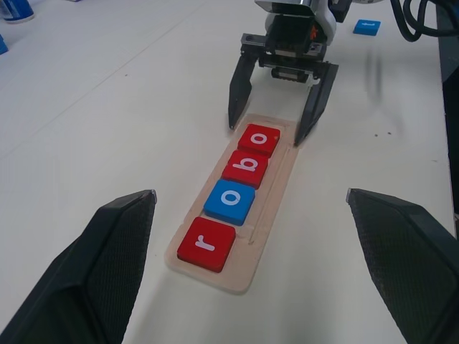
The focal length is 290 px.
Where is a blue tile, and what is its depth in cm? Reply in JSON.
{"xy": [366, 26], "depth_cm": 39.2}
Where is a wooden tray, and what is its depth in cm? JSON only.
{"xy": [275, 183], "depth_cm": 22.2}
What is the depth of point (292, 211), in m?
0.206
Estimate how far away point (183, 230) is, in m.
0.199
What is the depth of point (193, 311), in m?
0.165
